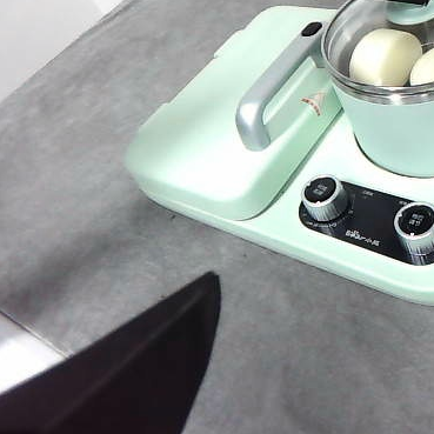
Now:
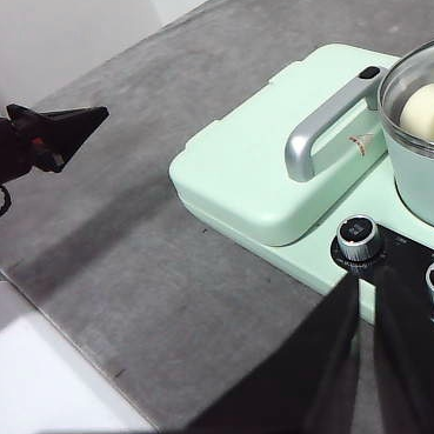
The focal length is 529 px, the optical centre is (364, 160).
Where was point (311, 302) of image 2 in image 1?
[289, 270]
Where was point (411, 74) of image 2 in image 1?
[353, 23]
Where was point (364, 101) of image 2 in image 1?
[310, 59]
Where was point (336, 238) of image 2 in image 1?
[302, 201]
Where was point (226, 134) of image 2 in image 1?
[176, 116]
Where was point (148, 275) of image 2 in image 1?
[123, 270]
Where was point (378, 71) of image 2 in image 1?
[320, 26]
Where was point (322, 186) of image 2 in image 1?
[281, 152]
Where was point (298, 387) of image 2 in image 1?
on the gripper
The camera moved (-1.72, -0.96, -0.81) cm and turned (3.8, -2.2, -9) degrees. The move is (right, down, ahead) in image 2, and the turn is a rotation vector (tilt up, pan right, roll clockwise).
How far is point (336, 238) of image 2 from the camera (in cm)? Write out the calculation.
Same point in image 1: (302, 201)
Lens distortion: small
Without the rotation = (302, 201) rotated by (-3.8, 2.2, 9) degrees = (314, 227)
Parallax in x = 314 - 336 = -22 px
Pixels from centre = 314 - 364 = -50 px
Depth = (focal length × move right - pixels from centre × move ahead) / parallax = (529 × (-1.72) - (-50) × (-0.81)) / (-22) = (-909.88 - 40.5) / (-22) = -950.38 / (-22) = 43.2 cm
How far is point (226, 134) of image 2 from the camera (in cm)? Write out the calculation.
Same point in image 1: (176, 116)
Lens distortion: small
Without the rotation = (176, 116) rotated by (-3.8, 2.2, 9) degrees = (206, 125)
Parallax in x = 206 - 226 = -20 px
Pixels from centre = 206 - 364 = -158 px
Depth = (focal length × move right - pixels from centre × move ahead) / parallax = (529 × (-1.72) - (-158) × (-0.81)) / (-20) = (-909.88 - 127.98) / (-20) = -1037.86 / (-20) = 51.9 cm
